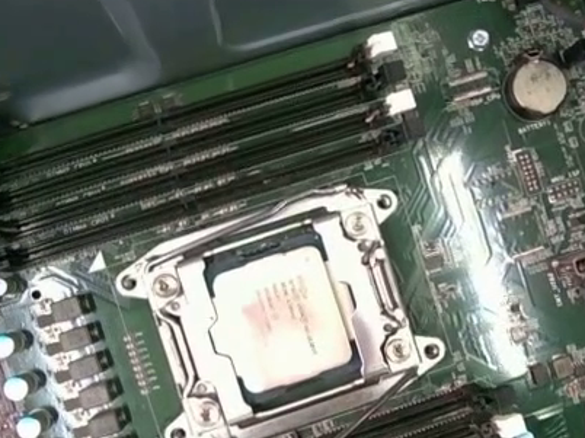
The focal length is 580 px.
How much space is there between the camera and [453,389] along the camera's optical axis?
0.203 meters

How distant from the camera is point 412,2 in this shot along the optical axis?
21.3 centimetres

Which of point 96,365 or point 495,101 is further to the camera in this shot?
point 495,101

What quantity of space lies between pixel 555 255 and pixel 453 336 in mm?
49

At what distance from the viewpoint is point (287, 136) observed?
20.9cm

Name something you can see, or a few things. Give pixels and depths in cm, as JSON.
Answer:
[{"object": "green motherboard", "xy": [571, 329], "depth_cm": 20.8}, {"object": "cpu", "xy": [281, 320], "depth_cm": 19.6}, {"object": "metal-framed socket", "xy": [386, 290], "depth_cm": 20.0}]

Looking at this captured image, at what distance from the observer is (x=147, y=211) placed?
0.673 ft

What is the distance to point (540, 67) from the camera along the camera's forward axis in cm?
21.1

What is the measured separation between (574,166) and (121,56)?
0.164 m

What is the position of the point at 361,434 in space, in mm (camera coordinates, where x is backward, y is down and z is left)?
(-198, 76, -24)

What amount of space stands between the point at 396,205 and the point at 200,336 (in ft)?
0.276

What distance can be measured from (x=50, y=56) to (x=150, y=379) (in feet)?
0.358

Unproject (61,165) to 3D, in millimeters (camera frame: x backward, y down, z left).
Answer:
(-206, -19, 81)

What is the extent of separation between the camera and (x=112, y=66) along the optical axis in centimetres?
19.2

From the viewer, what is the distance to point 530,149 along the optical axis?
21.4cm

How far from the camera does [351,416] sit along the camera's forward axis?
0.200 metres
